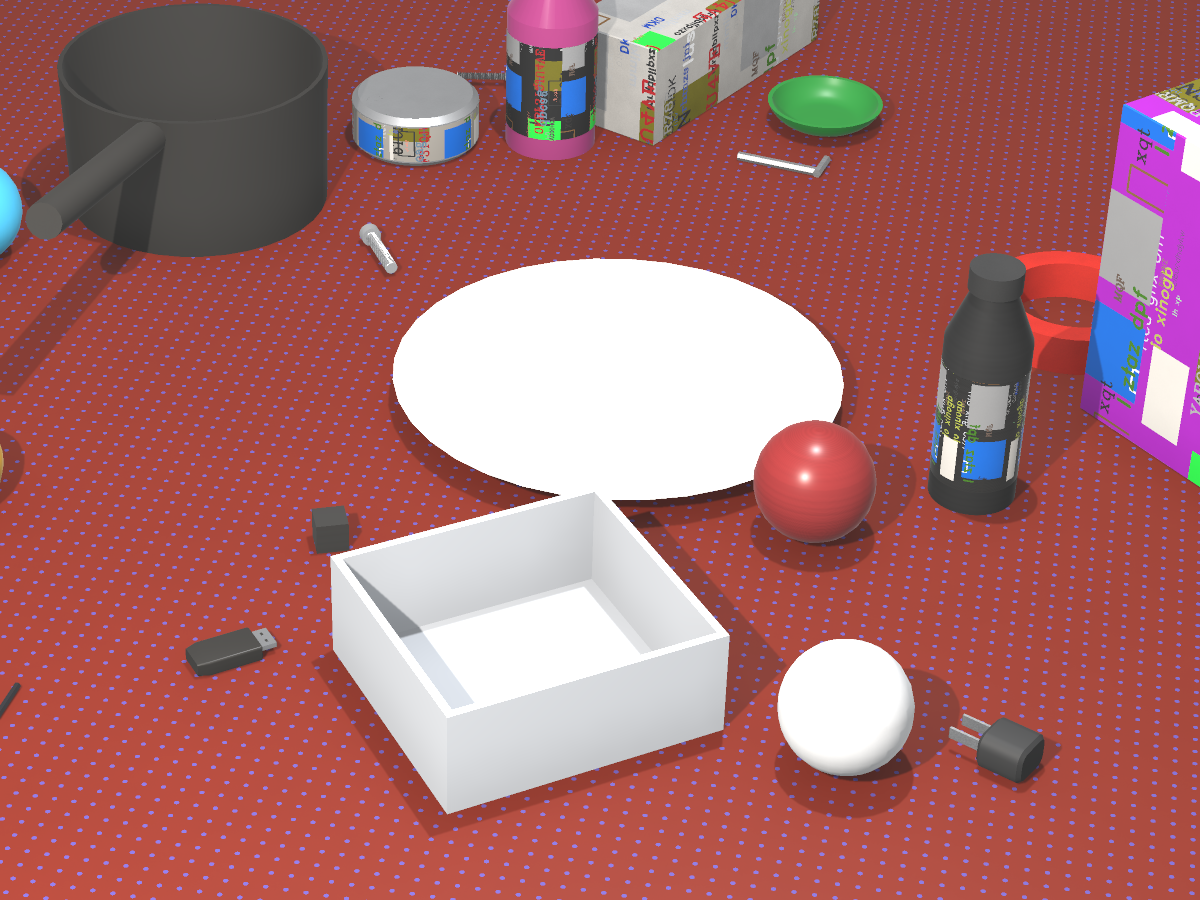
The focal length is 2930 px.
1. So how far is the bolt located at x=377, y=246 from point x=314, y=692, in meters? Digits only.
0.44
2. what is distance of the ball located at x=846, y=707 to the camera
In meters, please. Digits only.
1.40
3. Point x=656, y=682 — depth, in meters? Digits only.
1.43
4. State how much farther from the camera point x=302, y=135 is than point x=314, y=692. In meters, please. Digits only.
0.35
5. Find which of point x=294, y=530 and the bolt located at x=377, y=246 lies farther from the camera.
bolt located at x=377, y=246
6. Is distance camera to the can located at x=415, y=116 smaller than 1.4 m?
No.
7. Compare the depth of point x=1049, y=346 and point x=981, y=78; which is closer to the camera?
point x=1049, y=346
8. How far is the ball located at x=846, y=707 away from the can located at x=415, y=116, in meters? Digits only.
0.68
